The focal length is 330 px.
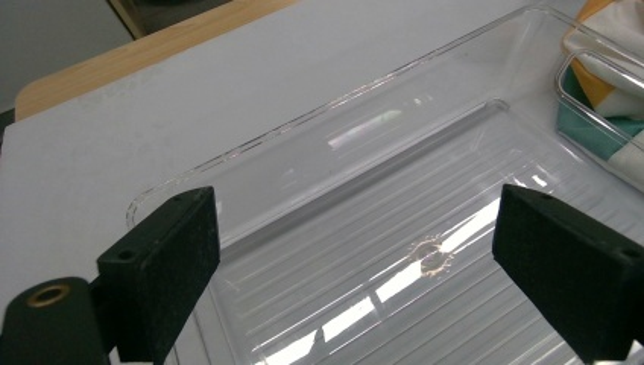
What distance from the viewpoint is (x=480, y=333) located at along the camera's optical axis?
175 millimetres

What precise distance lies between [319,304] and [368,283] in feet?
0.103

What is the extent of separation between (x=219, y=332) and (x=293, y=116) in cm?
17.0

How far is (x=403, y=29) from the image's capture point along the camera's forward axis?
319 mm

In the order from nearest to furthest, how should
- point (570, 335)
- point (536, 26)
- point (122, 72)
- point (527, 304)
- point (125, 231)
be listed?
point (570, 335)
point (527, 304)
point (536, 26)
point (125, 231)
point (122, 72)

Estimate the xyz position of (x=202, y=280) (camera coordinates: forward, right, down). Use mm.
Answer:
(87, -32, 26)

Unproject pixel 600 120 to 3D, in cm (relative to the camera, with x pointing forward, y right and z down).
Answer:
(21.1, 17.9, -4.0)

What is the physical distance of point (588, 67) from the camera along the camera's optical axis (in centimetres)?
21.0

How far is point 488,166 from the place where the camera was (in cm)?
22.7

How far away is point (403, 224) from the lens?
21.3cm

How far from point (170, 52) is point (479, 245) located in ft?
1.240

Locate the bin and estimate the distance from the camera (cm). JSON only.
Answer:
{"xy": [365, 251], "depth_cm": 20.7}

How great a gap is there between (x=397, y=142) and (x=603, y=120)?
5.13 inches

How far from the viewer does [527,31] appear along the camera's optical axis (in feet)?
0.720

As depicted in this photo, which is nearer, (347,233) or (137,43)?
(347,233)

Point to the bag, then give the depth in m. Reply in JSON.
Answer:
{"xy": [600, 114], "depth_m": 0.218}

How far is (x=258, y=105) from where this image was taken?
289 millimetres

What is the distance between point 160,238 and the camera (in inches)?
2.71

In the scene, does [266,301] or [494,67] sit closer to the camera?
[266,301]
